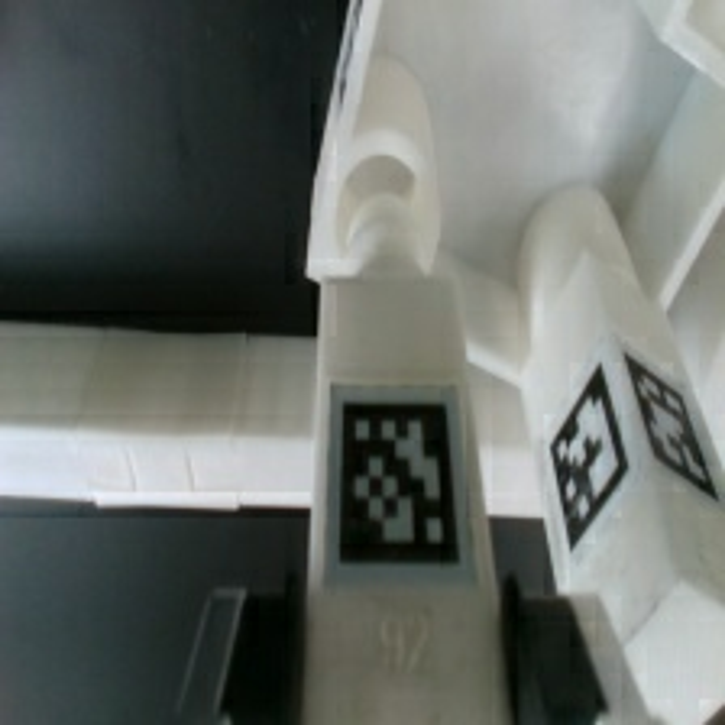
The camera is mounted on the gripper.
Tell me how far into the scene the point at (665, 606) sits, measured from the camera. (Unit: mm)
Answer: Its depth is about 104 mm.
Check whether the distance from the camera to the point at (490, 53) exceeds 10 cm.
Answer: yep
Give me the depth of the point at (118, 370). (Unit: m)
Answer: Close to 0.184 m.
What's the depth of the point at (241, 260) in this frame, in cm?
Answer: Around 18.2 cm.
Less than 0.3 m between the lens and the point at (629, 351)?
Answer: yep
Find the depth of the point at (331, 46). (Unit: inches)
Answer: Close to 6.0 in.
